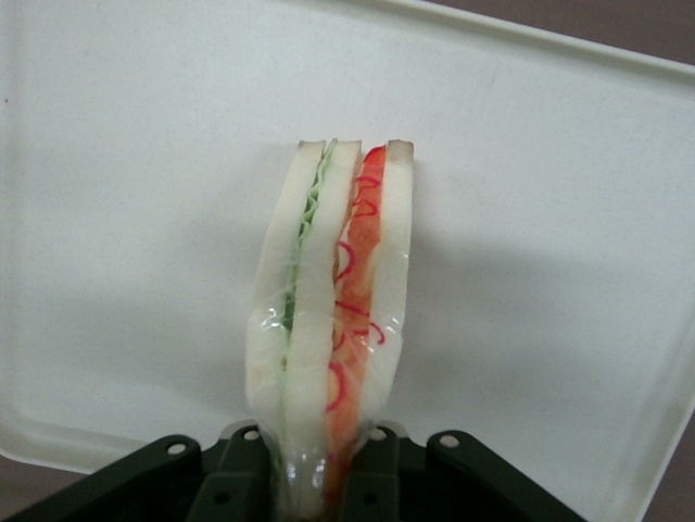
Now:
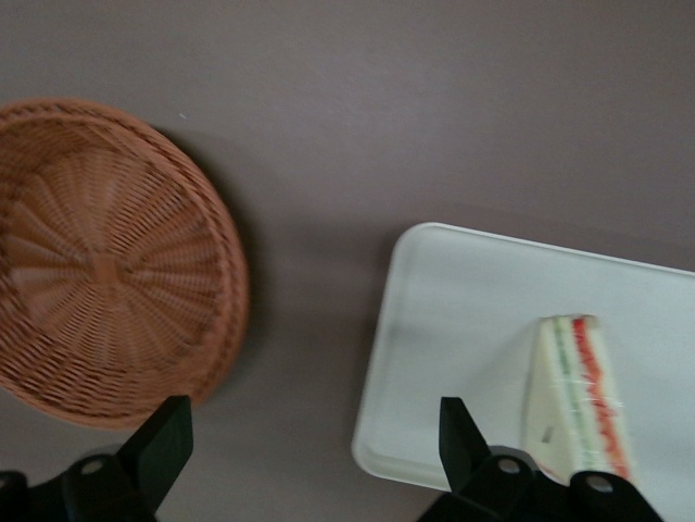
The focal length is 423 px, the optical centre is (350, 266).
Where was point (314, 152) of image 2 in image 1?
out of view
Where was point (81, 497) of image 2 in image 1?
on the gripper
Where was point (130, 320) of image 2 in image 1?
out of view
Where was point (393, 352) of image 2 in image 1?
[19, 224]
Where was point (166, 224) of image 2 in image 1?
out of view
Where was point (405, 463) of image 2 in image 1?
[79, 438]
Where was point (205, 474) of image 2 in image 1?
out of view
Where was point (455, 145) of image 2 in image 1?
out of view
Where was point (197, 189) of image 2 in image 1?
out of view
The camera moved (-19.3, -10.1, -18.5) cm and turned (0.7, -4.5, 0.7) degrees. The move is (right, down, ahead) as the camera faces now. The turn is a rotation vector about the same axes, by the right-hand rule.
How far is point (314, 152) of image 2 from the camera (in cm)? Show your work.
Match in image 1: out of view, so can't triangulate
Estimated depth ≈ 37.3 cm
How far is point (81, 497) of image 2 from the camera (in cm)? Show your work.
Match in image 1: it moves with the camera, so can't triangulate
Estimated depth ≈ 9.3 cm
